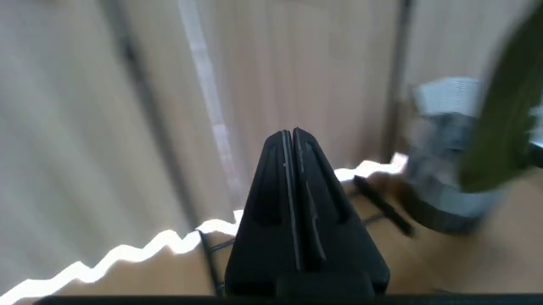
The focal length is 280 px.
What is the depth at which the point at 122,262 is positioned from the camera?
1147mm

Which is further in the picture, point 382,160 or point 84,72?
point 382,160

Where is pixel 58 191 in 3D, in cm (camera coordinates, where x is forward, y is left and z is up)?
(93.2, 72.5, -13.1)

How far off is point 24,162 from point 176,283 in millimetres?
648

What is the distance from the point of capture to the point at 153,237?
3.828ft

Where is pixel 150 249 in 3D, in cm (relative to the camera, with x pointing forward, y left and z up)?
(116.4, 51.2, -40.8)

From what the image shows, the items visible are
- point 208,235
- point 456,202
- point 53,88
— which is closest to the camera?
point 53,88

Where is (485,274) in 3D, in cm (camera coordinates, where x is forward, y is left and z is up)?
(93.1, -72.4, -40.9)

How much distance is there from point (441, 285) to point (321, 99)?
756 mm

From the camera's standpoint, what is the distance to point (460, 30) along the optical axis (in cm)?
110.5

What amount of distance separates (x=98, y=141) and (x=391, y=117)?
1155 millimetres

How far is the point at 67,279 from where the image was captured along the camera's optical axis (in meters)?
1.10

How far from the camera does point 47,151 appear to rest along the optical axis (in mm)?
857

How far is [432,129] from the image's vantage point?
2.905 feet

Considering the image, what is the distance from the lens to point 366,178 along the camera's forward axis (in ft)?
4.50

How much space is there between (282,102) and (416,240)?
740 millimetres

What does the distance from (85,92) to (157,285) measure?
731 millimetres

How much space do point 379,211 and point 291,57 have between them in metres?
0.75

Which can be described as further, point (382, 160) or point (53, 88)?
point (382, 160)

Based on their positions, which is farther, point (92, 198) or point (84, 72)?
point (92, 198)

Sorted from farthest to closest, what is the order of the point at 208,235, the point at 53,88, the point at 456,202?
the point at 208,235 → the point at 456,202 → the point at 53,88

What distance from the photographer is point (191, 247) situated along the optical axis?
116.1 cm

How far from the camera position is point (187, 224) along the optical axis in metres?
1.14
